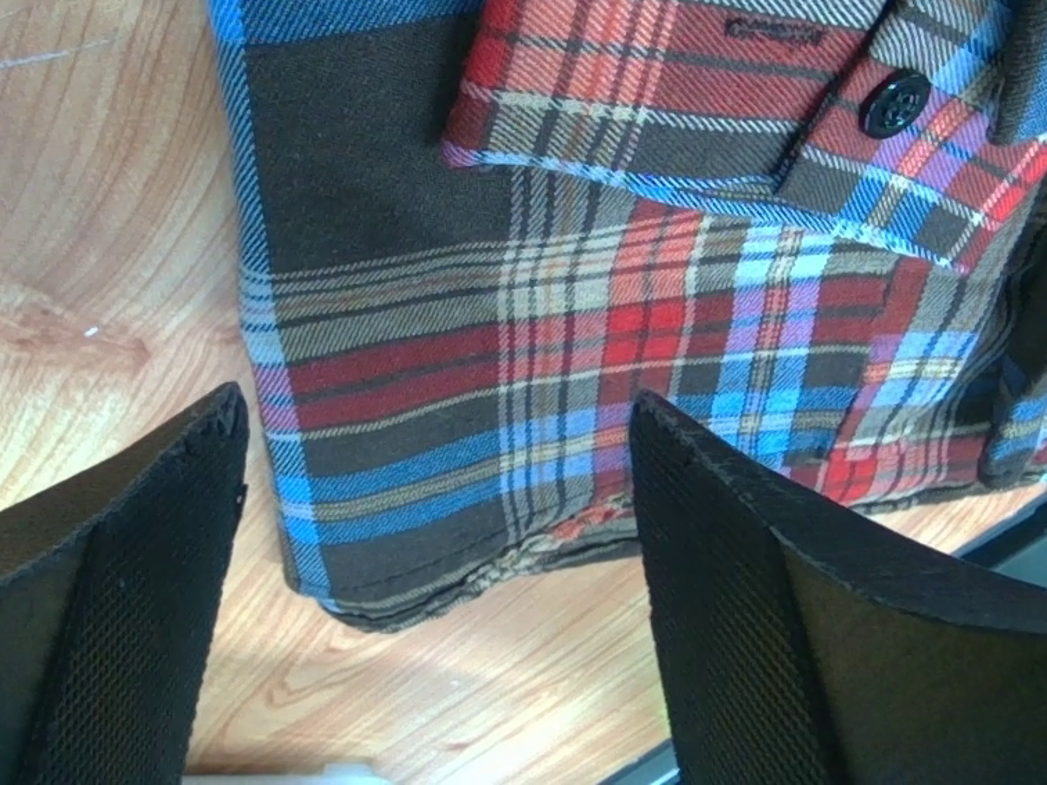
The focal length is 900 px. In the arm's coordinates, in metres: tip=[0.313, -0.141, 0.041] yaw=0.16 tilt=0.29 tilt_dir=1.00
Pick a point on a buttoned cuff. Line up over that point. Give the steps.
Buttoned cuff: at (791, 38)
Where the gripper would land: (405, 296)
Gap right in the image ≈ 0.060 m
Gap up in the image ≈ 0.052 m
Image right, in the arm's axes = (cos(yaw), sin(yaw)) = (cos(0.16), sin(0.16)) = (0.987, 0.159)
Image up, in the arm's axes = (-sin(yaw), cos(yaw)) = (-0.159, 0.987)
Move = gap right × image right + gap up × image up = 0.060 × (0.987, 0.159) + 0.052 × (-0.159, 0.987) = (0.051, 0.061) m
Goal = tip + move = (0.313, -0.141) + (0.051, 0.061) = (0.364, -0.080) m
Length of the move = √(0.051² + 0.061²) = 0.080 m
Lined up before moving (within 0.02 m)? 0.080 ≥ 0.02, so no
